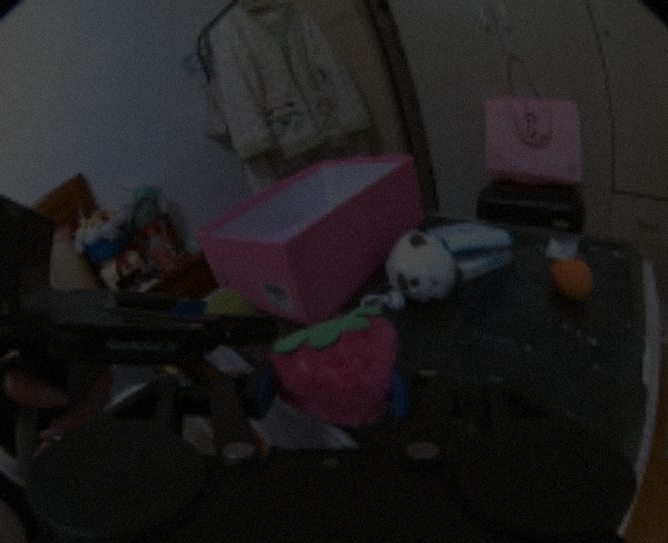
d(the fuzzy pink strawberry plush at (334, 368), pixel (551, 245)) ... 36 cm
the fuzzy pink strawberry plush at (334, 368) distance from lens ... 12 cm
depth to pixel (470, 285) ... 33 cm
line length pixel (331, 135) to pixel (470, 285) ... 96 cm
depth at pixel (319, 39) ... 91 cm
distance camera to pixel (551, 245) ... 33 cm
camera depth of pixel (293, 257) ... 29 cm
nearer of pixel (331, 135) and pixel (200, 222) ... Pixel (331, 135)
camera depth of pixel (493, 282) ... 32 cm
